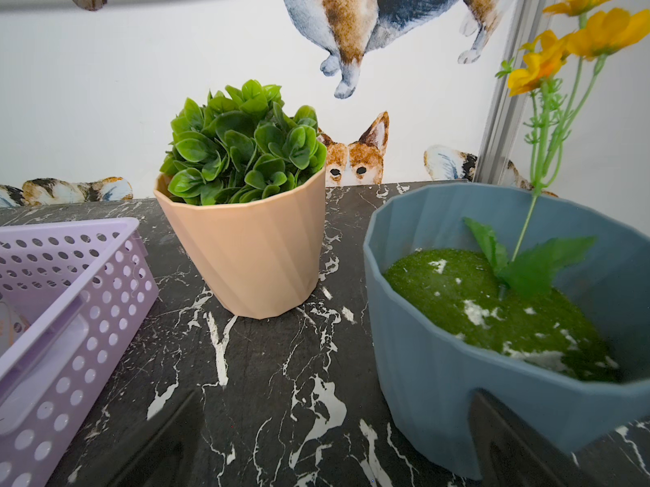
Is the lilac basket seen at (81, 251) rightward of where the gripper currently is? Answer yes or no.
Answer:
no
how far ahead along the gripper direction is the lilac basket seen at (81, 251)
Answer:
17.1 centimeters
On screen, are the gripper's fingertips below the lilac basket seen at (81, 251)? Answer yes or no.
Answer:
yes
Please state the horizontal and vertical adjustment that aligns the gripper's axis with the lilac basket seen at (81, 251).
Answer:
left 24.9 centimeters; down 3.3 centimeters
